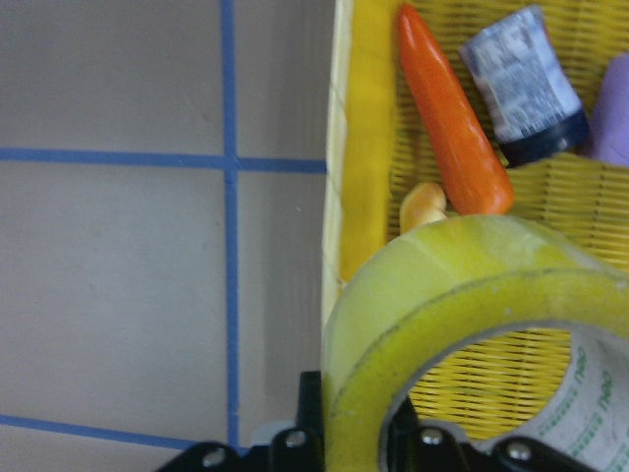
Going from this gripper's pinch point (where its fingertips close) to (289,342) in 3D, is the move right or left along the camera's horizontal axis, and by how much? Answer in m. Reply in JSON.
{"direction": "left", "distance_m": 0.033}

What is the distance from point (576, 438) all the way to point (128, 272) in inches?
12.80

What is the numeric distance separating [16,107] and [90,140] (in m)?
0.067

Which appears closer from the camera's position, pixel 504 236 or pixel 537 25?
pixel 504 236

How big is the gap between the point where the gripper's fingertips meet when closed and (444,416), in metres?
0.213

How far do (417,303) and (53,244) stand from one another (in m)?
0.355

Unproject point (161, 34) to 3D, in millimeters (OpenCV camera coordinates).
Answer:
(-111, -144, 327)

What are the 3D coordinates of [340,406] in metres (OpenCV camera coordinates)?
(0.006, 0.045, 0.120)

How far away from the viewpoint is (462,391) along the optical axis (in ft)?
1.098

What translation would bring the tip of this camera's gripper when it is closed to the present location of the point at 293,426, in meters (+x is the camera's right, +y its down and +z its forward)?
(-0.018, -0.007, -0.039)

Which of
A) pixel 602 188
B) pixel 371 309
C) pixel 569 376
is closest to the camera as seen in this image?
pixel 371 309

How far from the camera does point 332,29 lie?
30.8 cm

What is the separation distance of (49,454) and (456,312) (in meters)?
0.455

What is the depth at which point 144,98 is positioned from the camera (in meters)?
0.339

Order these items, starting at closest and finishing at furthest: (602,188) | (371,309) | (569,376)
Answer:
1. (371,309)
2. (569,376)
3. (602,188)

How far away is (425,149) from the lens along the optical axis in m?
0.306

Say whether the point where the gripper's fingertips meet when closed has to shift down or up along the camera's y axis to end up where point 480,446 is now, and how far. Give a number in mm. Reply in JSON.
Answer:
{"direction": "down", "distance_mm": 95}

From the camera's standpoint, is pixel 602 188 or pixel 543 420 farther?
pixel 602 188

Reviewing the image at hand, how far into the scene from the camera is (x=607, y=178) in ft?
0.968

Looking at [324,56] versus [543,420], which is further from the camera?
[324,56]

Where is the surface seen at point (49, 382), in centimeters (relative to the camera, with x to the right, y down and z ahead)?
(-23.6, 12.9, 40.3)

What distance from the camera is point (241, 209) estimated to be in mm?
344

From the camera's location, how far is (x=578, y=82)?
0.284 m

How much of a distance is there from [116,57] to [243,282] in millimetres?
192

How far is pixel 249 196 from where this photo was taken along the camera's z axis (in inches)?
13.43

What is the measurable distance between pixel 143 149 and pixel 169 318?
13.5 centimetres

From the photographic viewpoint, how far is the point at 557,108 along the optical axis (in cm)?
24.9
